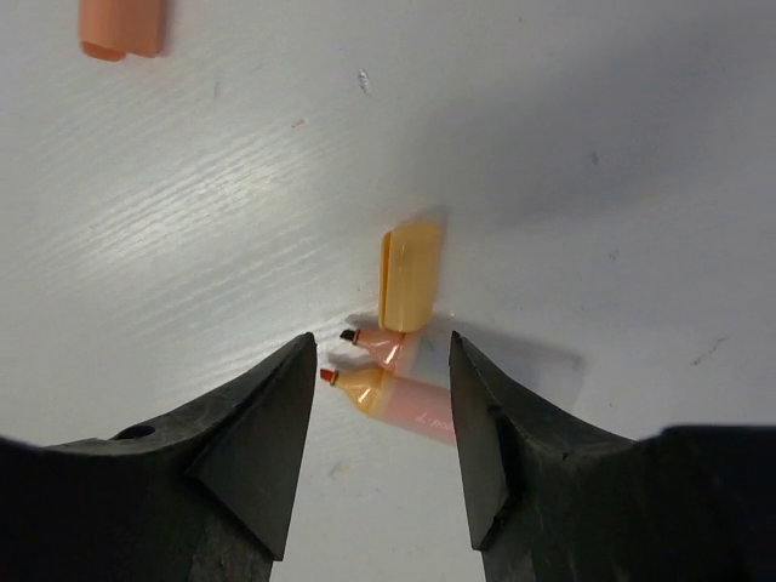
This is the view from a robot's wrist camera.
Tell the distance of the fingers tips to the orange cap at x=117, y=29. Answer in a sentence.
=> The fingertips are 132 mm from the orange cap at x=117, y=29.
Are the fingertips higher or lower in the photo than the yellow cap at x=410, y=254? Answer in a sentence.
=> The fingertips are lower in the photo.
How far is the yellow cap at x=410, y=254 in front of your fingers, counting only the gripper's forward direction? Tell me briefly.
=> 40 mm or so.
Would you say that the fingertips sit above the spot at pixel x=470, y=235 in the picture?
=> No.
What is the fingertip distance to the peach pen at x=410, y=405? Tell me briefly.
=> Estimated at 65 mm.
